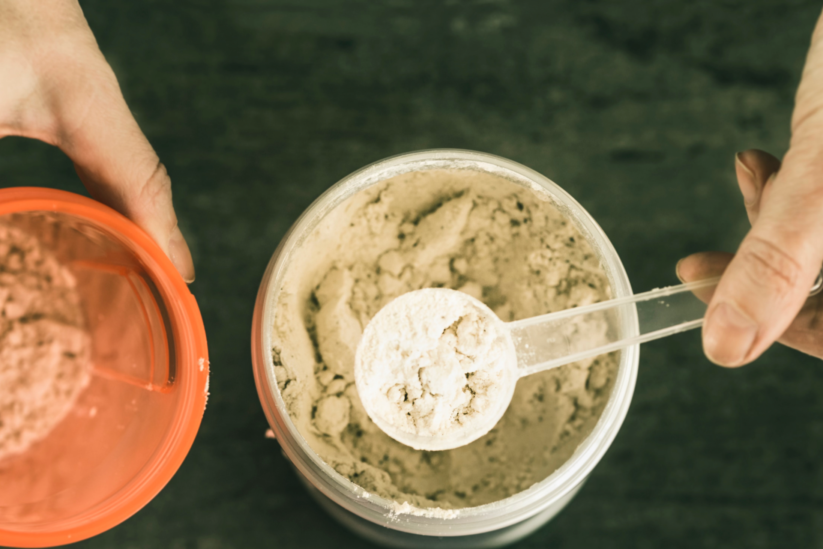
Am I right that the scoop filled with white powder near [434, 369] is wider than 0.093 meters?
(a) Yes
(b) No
b
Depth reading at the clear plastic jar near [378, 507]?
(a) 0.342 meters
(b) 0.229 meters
b
